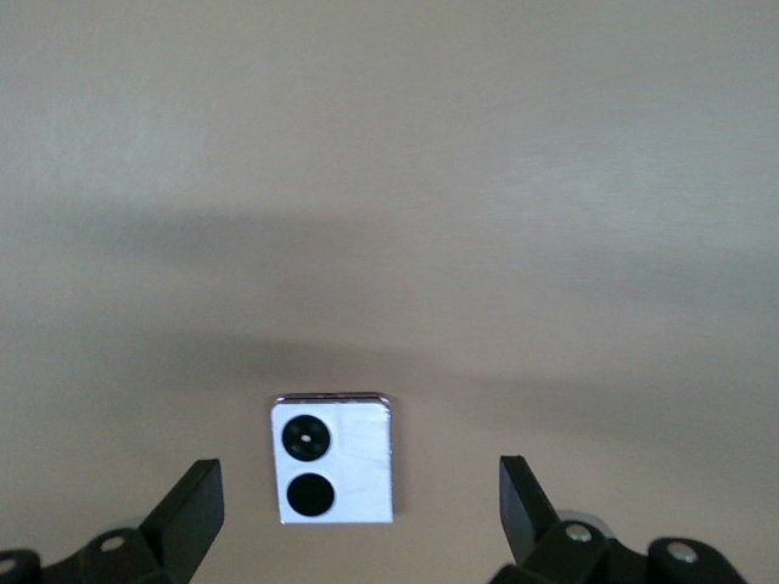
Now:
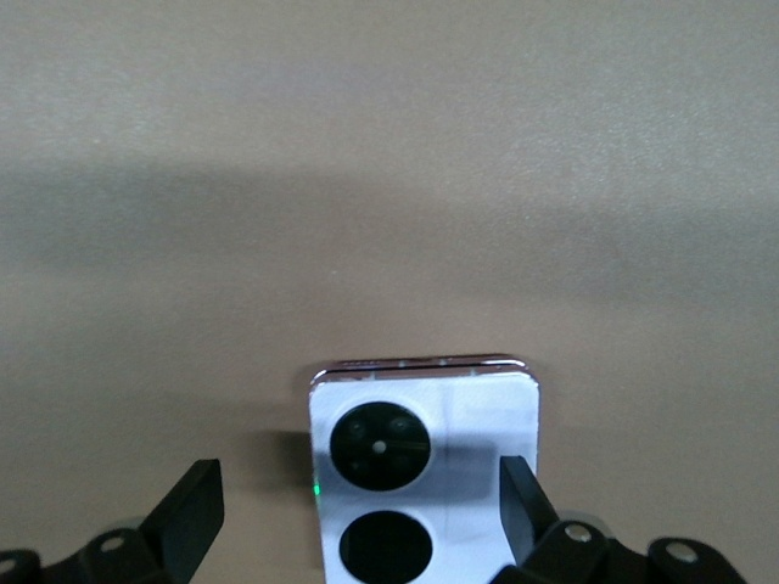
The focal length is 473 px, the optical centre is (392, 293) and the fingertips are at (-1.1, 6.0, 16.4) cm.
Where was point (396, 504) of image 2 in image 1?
[315, 469]
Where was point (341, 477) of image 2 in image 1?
[287, 453]
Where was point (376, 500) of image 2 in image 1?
[305, 467]
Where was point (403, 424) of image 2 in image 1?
[318, 427]
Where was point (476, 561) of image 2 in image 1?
[359, 504]
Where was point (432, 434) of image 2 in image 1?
[332, 433]
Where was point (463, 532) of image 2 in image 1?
[351, 487]
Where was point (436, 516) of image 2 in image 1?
[337, 477]
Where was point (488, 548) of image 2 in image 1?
[365, 496]
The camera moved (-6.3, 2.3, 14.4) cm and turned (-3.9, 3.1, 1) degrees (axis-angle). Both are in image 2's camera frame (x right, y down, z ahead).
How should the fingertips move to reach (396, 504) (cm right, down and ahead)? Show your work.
Same point in image 1: (315, 469)
Lens distortion: small
Without the rotation = (315, 469) rotated by (3.9, -3.1, -1) degrees = (293, 436)
Parallax in x = 293 - 396 = -103 px
Pixels from centre = 293 - 392 = -99 px
Depth = (focal length × move right - pixels from centre × move ahead) / parallax = (473 × (-6.3) - (-99) × 14.4) / (-103) = (-2979.9 - (-1425.6)) / (-103) = -1554.3 / (-103) = 15.1 cm
Right of the camera = (x - centre x) × depth / focal length = (396 - 392) × 15.1 / 473 = 0.1 cm
Down from the camera = (y - centre y) × depth / focal length = (504 - 293) × 15.1 / 473 = 6.7 cm
Offset = (right, down, depth) - fingertips = (0.1, 6.7, 15.1) - (-1.1, 6.0, 16.4) = (1.2, 0.7, -1.3) cm
Is that point where the fingertips would close? yes
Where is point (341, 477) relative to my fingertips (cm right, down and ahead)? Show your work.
Same point in image 1: (287, 453)
Lens distortion: small
Without the rotation = (287, 453) rotated by (3.9, -3.1, -1) degrees = (265, 422)
Parallax in x = 265 - 341 = -76 px
Pixels from centre = 265 - 392 = -127 px
Depth = (focal length × move right - pixels from centre × move ahead) / parallax = (473 × (-6.3) - (-127) × 14.4) / (-76) = (-2979.9 - (-1828.8)) / (-76) = -1151.1 / (-76) = 15.1 cm
Right of the camera = (x - centre x) × depth / focal length = (341 - 392) × 15.1 / 473 = -1.6 cm
Down from the camera = (y - centre y) × depth / focal length = (477 - 293) × 15.1 / 473 = 5.9 cm
Offset = (right, down, depth) - fingertips = (-1.6, 5.9, 15.1) - (-1.1, 6.0, 16.4) = (-0.5, -0.1, -1.3) cm
Is that point where the fingertips would close? yes
